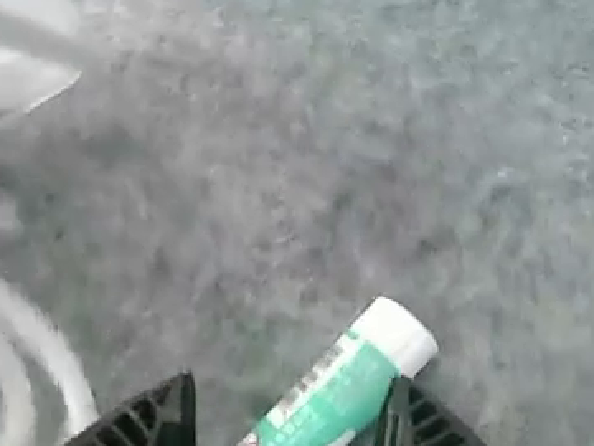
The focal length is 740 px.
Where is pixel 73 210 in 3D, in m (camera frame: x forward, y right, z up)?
(0.246, -0.075, 0.004)

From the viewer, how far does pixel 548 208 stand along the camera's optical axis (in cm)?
21.2

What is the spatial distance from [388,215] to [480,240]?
0.092 feet

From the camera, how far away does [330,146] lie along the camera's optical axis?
0.243 metres

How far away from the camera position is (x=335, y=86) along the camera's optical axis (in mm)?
255

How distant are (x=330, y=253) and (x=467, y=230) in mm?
39

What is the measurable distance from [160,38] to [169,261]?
0.097m

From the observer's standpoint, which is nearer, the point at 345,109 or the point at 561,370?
the point at 561,370

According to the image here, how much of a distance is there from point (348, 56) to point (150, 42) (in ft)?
0.249

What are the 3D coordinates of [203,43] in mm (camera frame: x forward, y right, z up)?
(276, -34, 65)

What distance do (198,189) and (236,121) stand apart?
2.9 cm

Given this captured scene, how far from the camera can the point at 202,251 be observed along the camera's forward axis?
0.228m

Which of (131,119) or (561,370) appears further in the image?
(131,119)

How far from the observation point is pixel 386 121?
0.244 m

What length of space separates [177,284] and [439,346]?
8.0 cm

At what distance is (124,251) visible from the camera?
0.766 ft

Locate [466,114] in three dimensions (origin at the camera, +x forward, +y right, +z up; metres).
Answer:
(0.236, 0.052, 0.033)

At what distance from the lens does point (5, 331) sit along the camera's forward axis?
0.228 meters

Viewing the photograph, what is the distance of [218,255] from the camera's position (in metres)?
0.227

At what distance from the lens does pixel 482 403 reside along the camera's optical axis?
0.188 m
